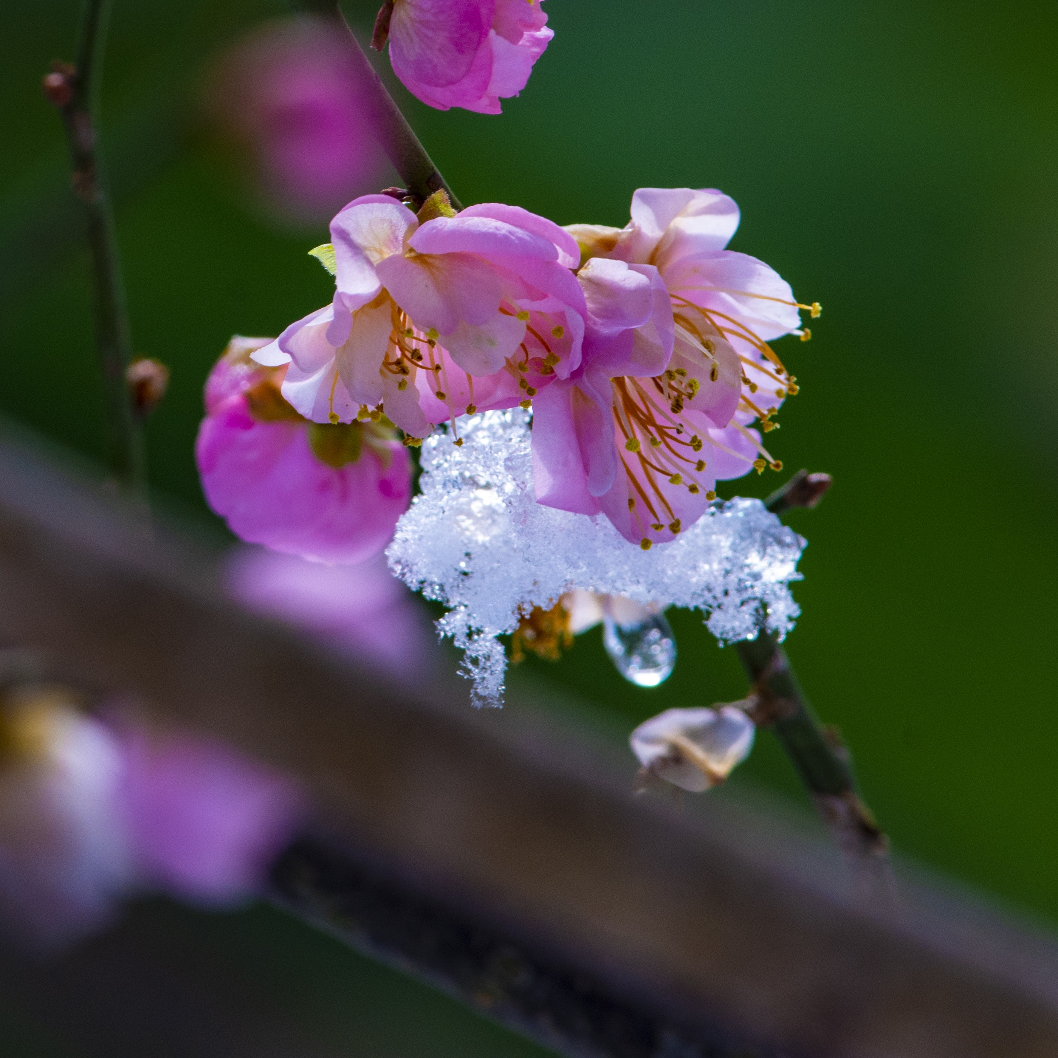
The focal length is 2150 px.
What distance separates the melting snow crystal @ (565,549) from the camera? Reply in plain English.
The range from the camera to the melting snow crystal @ (565,549) is 0.15 m.
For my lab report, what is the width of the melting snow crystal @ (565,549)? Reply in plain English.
The melting snow crystal @ (565,549) has a width of 0.03 m.
